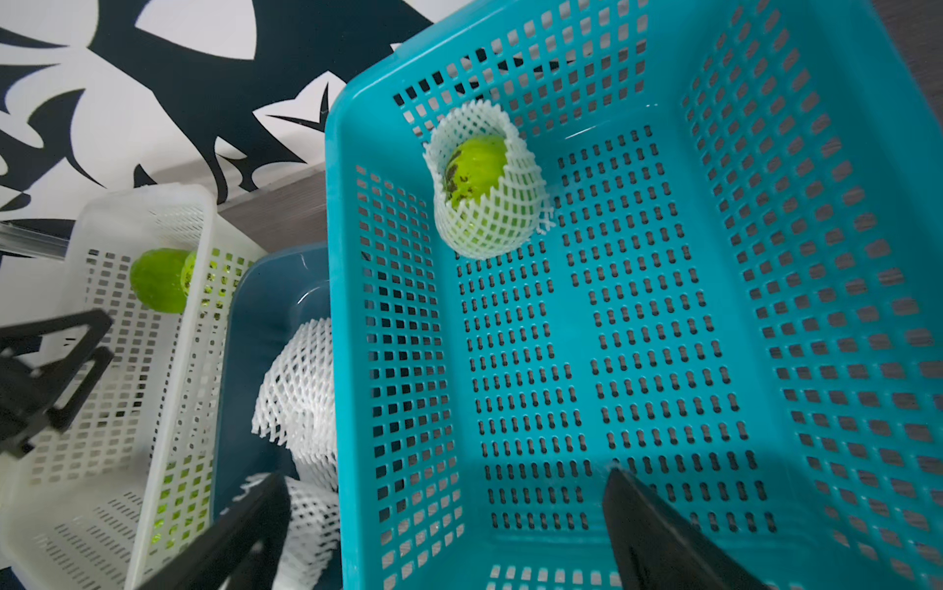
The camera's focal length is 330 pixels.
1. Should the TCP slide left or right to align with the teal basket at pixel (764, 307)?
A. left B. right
B. right
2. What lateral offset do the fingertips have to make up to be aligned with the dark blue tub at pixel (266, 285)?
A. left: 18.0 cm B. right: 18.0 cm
A. left: 18.0 cm
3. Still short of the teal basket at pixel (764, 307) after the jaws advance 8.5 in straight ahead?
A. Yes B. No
B. No
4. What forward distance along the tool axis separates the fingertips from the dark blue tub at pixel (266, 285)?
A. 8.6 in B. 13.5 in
A. 8.6 in
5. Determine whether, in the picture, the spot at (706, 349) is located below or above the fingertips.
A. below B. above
B. above
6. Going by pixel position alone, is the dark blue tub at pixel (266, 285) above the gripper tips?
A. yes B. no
A. yes
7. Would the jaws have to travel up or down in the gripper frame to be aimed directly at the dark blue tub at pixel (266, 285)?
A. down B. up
A. down
